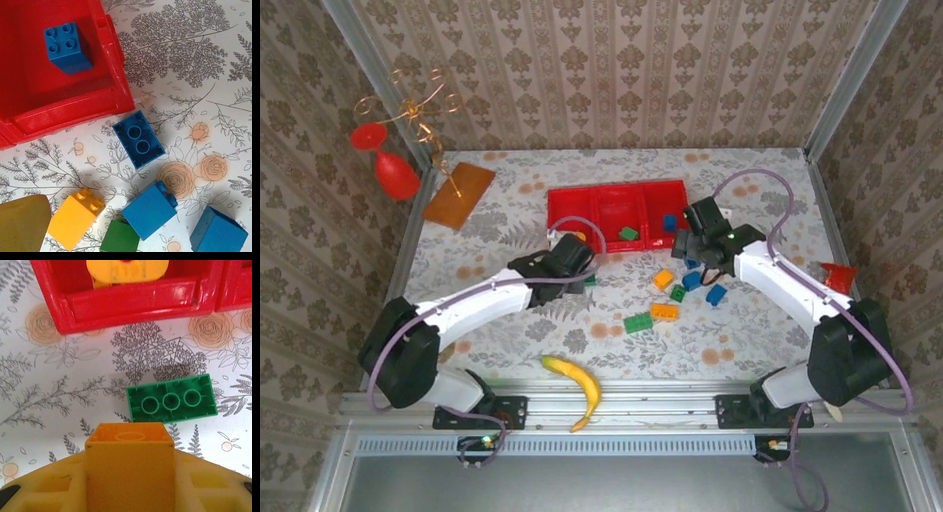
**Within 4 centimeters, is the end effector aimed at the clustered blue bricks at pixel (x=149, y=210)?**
no

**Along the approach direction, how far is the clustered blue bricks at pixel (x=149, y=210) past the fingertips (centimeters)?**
6.0 centimeters

